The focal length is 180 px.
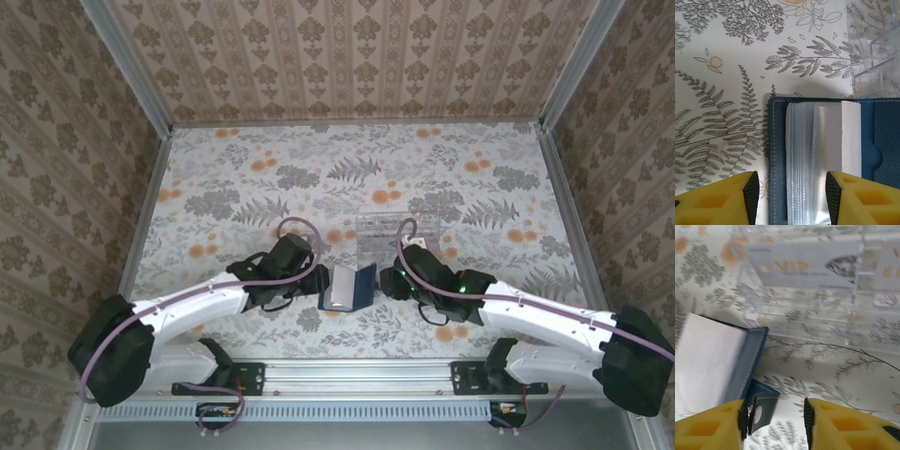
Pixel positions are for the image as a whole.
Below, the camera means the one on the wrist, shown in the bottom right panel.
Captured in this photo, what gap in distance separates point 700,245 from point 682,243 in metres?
0.037

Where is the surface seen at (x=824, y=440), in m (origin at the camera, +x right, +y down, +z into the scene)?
(0.013, 0.037, 0.067)

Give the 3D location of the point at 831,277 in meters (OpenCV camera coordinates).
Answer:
(0.035, -0.049, 0.150)

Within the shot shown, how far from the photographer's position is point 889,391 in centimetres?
16.2

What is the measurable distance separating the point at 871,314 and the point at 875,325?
1.1 centimetres

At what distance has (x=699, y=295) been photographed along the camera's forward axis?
0.792 feet

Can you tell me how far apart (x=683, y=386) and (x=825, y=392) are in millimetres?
139

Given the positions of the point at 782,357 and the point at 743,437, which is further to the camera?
the point at 782,357

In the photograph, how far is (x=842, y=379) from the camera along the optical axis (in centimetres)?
17.4

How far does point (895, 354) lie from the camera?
16.6 cm

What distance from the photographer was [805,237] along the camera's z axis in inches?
8.34

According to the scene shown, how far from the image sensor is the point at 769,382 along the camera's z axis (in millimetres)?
192

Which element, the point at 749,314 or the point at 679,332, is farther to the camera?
the point at 679,332

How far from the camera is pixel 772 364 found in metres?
0.195

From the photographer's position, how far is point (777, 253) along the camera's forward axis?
13.8cm

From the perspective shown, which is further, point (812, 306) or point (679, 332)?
point (679, 332)

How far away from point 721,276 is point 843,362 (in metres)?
0.186

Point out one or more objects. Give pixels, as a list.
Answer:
- clear tray [810, 314]
